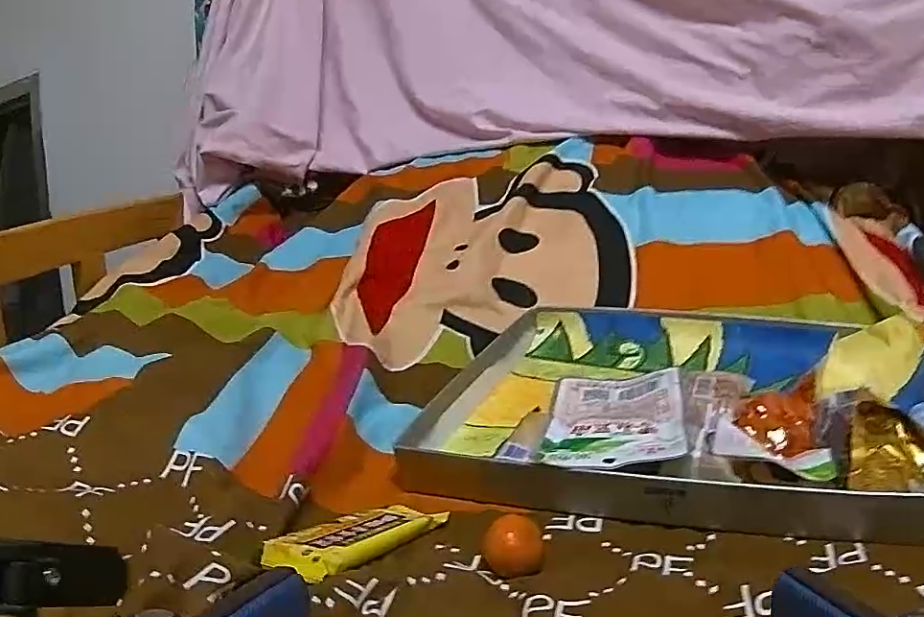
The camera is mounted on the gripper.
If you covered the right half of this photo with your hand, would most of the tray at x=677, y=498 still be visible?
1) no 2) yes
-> 1
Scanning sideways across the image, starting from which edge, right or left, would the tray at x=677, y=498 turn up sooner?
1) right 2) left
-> 1
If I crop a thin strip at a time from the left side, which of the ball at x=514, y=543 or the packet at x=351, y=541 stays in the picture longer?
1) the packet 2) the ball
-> 2
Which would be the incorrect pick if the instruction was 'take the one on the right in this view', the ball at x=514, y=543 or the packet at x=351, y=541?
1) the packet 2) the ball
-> 1
